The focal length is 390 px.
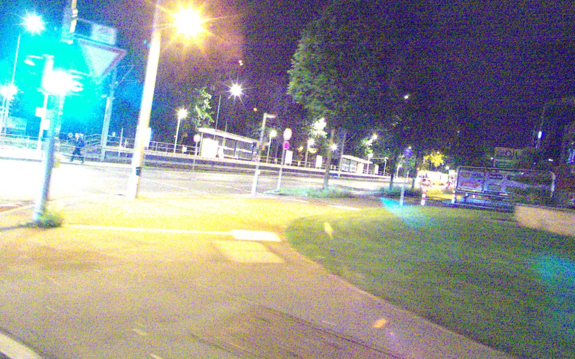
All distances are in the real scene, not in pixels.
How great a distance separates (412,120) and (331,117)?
13.3 meters

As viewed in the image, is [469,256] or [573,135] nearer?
[469,256]

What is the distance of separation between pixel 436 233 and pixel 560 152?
60.1m

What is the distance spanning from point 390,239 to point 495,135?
8164 cm

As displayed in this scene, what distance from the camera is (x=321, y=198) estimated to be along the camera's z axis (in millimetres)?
20677

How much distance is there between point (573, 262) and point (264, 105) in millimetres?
67546

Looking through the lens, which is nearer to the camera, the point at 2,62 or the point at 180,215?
the point at 180,215

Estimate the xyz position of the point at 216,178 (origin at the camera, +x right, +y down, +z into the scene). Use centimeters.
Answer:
(-492, -5, 2673)

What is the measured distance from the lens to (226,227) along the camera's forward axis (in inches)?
325

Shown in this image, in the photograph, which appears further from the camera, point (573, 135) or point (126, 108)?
point (126, 108)

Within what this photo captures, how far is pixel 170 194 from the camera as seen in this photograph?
47.3 feet

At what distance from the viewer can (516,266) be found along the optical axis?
5.40 metres

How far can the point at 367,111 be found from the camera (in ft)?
76.8

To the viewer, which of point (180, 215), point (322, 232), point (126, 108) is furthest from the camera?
point (126, 108)

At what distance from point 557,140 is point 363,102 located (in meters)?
48.7

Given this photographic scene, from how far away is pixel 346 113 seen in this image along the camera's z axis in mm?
21851

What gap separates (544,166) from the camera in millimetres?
12870

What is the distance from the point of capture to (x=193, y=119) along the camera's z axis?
2134 inches

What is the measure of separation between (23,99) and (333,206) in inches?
1673

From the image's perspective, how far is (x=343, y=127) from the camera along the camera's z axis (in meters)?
25.5

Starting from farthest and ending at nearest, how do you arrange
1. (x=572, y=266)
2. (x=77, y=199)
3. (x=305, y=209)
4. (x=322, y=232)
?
(x=305, y=209) → (x=77, y=199) → (x=322, y=232) → (x=572, y=266)

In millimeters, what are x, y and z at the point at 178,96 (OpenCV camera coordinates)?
(-14881, -10902, 52281)

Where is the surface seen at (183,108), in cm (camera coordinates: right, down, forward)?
(-1438, -946, 5344)
